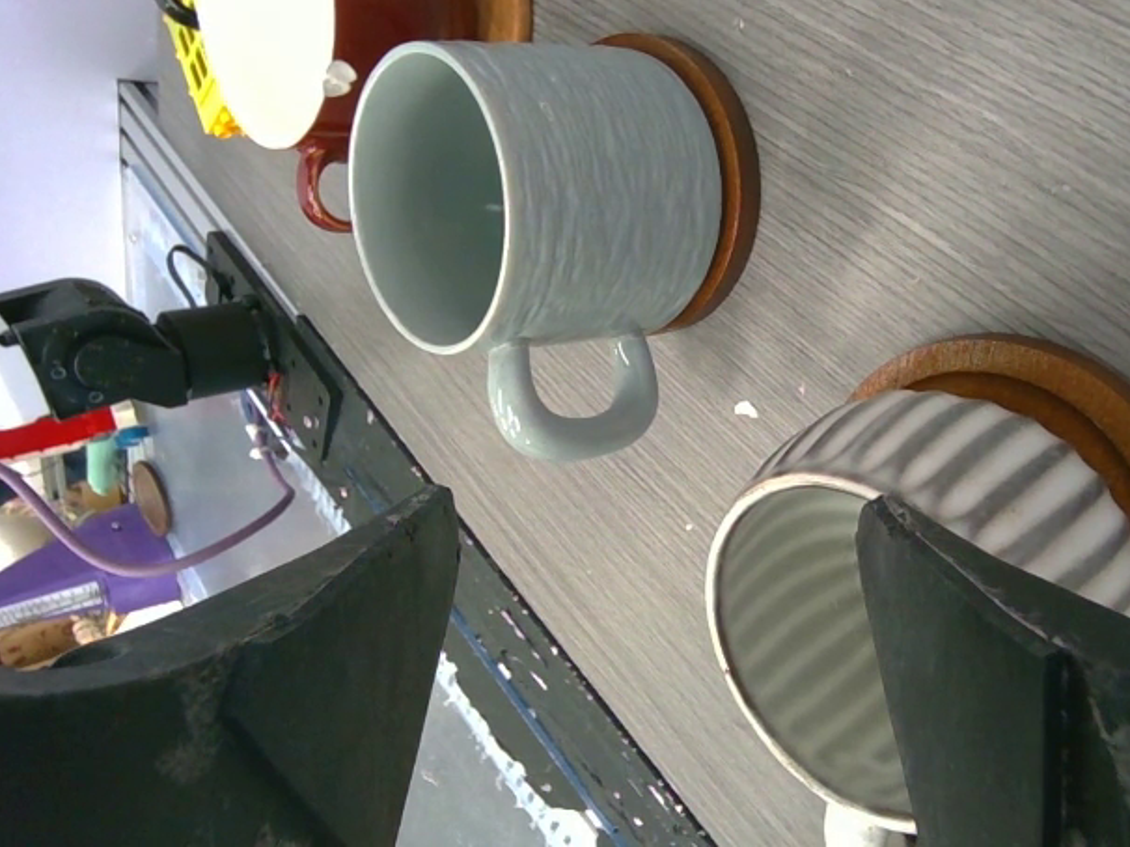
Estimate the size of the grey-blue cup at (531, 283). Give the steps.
Real size ≈ 12.0 cm
Opposite edges: (525, 451), (540, 45)
Apparent size = sqrt((540 - 525)^2 + (451 - 45)^2) = 406 px
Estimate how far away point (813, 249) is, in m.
0.264
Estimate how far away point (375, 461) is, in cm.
51.9
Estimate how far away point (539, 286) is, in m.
0.230
